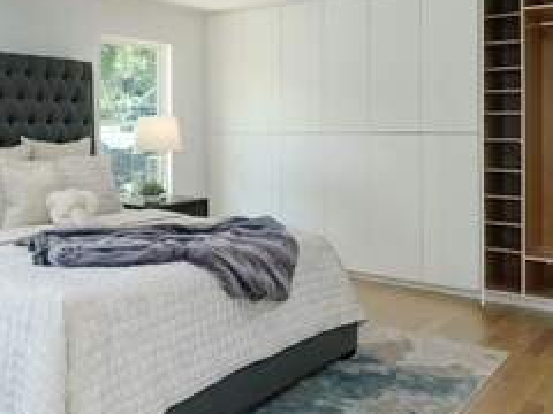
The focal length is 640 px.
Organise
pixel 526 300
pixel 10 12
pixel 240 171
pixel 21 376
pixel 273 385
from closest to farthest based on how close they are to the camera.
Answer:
pixel 21 376
pixel 273 385
pixel 10 12
pixel 526 300
pixel 240 171

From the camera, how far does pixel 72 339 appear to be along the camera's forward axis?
199 centimetres

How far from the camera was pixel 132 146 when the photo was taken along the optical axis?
5.27m

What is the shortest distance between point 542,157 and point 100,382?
153 inches

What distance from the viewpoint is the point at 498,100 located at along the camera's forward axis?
490 cm

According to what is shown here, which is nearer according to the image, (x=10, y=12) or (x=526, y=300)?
(x=10, y=12)

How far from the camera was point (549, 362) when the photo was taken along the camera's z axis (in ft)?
12.4

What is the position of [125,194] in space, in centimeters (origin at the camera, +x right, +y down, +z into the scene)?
(-121, -11, 496)

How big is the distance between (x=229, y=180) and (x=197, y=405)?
147 inches

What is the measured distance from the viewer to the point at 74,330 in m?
2.00

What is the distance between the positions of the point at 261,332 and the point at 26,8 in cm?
292

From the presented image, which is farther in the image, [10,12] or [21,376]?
[10,12]

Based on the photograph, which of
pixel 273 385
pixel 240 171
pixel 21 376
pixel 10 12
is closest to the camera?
pixel 21 376

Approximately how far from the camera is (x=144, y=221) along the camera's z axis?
11.7 feet

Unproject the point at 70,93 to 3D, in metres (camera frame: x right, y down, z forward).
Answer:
(-1.51, -0.83, 4.45)

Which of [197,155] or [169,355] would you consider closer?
[169,355]

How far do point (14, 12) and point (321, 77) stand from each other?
251 centimetres

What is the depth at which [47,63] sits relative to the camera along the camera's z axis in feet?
13.9

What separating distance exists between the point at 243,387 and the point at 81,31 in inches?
124

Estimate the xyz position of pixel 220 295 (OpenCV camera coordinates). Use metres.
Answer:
(-0.24, 0.34, 2.61)

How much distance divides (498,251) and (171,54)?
3073mm

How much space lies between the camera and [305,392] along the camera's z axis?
3.17m

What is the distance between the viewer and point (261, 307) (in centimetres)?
285
